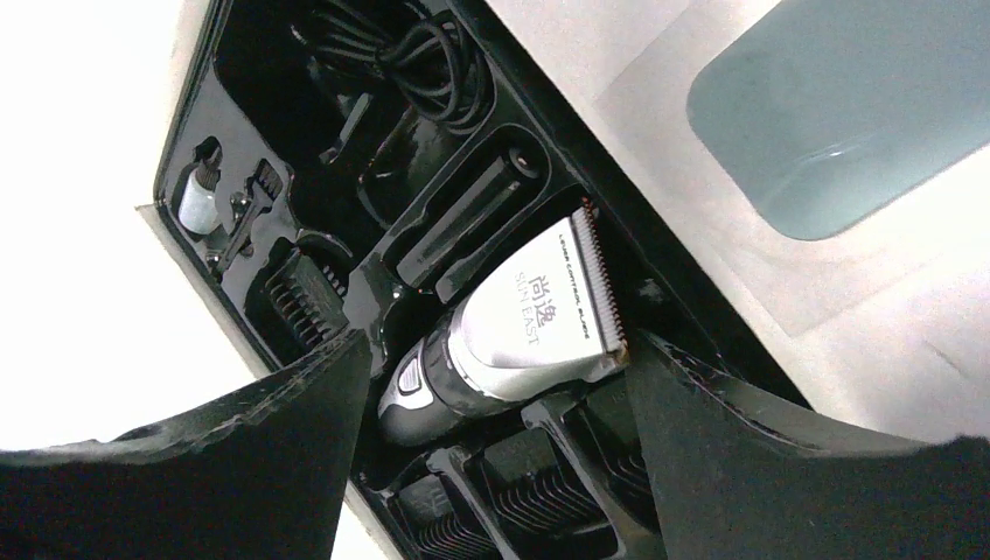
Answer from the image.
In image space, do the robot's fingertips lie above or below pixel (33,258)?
Below
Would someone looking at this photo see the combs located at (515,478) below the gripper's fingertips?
Yes
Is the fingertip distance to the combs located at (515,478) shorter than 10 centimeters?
Yes
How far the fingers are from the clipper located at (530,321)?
1.7 centimeters
